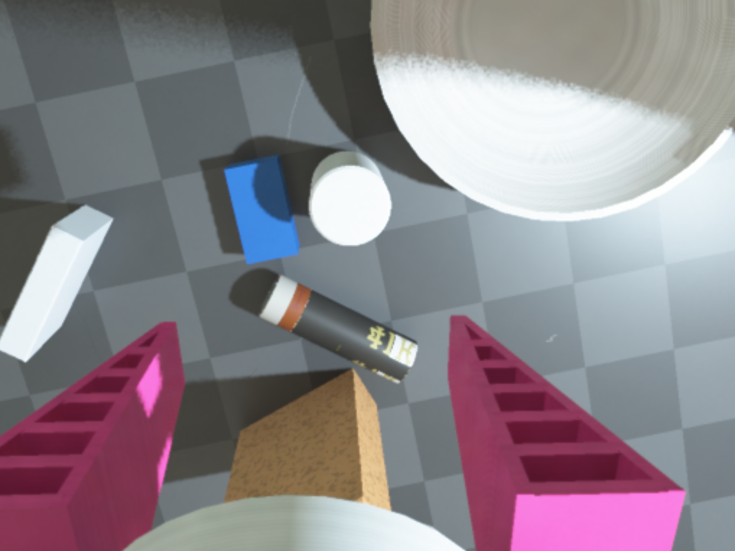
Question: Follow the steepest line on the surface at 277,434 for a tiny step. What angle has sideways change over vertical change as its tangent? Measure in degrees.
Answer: 0 deg

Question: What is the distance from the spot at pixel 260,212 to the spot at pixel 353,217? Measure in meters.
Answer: 0.05 m

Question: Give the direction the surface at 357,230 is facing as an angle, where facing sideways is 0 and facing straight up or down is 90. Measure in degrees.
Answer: 90 deg

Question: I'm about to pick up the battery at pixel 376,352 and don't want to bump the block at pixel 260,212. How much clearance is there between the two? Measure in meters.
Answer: 0.01 m

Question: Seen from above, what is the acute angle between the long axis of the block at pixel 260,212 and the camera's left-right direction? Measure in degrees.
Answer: 79 deg

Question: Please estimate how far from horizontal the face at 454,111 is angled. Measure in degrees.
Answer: 39 deg

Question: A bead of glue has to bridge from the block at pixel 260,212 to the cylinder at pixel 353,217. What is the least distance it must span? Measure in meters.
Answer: 0.01 m

